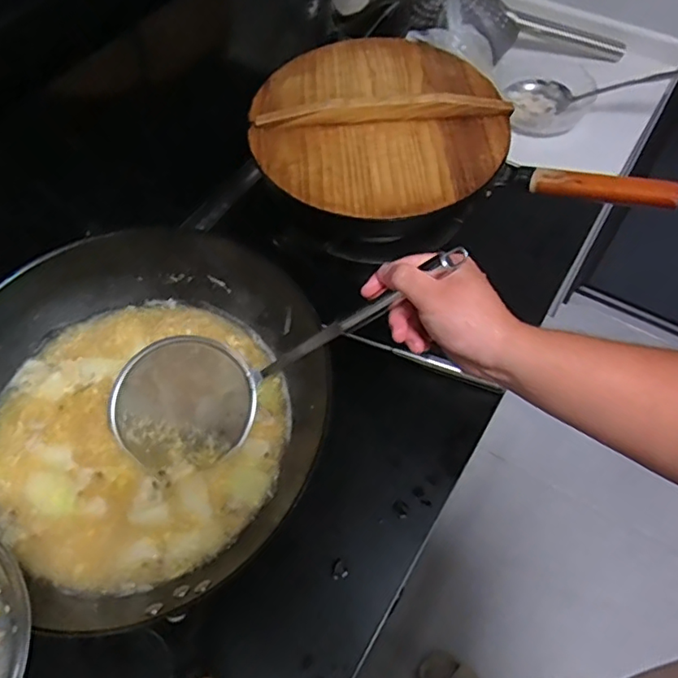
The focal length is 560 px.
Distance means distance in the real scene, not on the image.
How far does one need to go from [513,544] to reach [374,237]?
0.930 metres

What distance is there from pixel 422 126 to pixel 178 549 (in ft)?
1.748

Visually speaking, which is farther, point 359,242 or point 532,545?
point 532,545

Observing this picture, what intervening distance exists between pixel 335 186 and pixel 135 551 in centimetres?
41.6

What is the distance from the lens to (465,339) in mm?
402

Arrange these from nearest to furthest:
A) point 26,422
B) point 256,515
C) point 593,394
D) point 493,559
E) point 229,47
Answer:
1. point 593,394
2. point 256,515
3. point 26,422
4. point 229,47
5. point 493,559

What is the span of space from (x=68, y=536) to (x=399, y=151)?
51.9 centimetres

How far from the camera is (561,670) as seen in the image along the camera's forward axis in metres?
1.159

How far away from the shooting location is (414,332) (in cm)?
43.8

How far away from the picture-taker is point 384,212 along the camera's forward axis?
60.9 centimetres

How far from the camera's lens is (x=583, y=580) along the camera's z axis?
1.265 meters

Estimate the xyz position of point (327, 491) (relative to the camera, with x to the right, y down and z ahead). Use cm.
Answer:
(-1.3, 16.5, 61.1)

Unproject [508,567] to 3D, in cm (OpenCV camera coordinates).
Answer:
(38.9, 52.6, 129.5)

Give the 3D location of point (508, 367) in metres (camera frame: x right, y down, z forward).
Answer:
(0.120, 0.020, 0.398)

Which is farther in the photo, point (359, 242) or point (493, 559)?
point (493, 559)

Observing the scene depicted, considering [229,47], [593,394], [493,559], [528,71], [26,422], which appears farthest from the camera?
[493,559]

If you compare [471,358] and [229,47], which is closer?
[471,358]

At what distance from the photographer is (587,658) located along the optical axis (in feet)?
3.852

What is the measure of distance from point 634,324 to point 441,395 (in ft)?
3.993

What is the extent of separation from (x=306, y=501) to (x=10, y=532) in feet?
0.890

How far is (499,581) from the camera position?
1.278m

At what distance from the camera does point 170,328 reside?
1.900 feet

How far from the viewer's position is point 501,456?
142.8 cm
